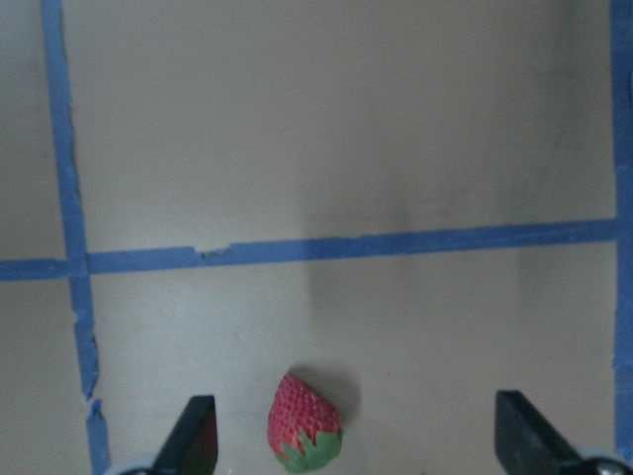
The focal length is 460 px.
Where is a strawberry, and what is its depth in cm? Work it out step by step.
Position in the image: (304, 423)
Endpoints: (274, 453), (327, 399)
Size in the image = sqrt((327 - 274)**2 + (453 - 399)**2) = 76 px
Actual size ~ 3.0 cm
Distance = focal length * actual size / size in the image = 460 * 3.0 / 76 = 18.2 cm
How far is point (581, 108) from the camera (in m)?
0.195
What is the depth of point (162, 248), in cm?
20.7
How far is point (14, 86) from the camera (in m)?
0.202
